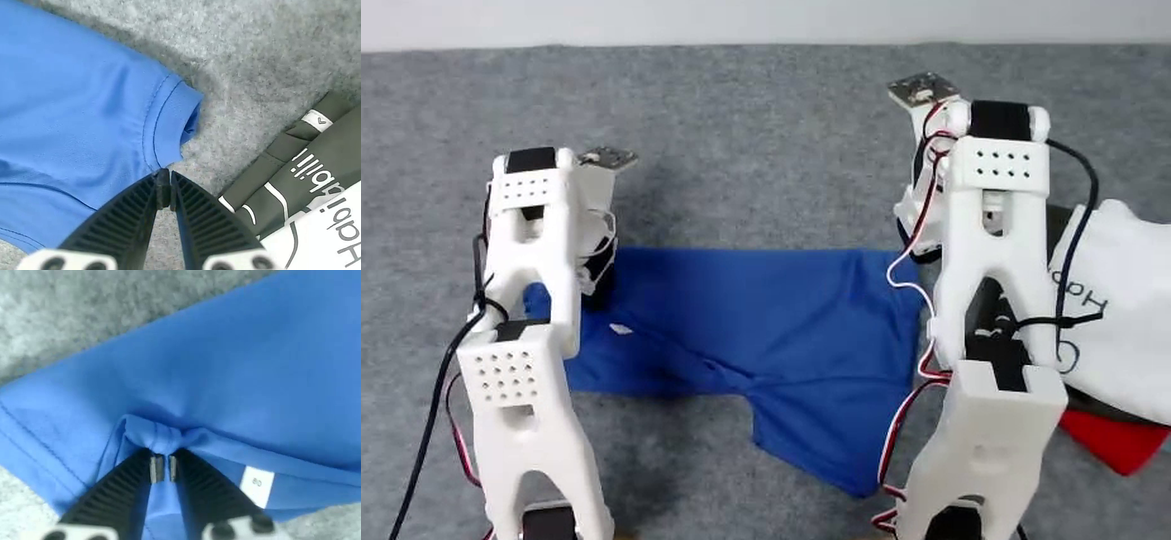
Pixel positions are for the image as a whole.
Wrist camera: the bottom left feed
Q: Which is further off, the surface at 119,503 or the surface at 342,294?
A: the surface at 342,294
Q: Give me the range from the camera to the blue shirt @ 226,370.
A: 4.8 in
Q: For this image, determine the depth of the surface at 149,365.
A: 4.6 in
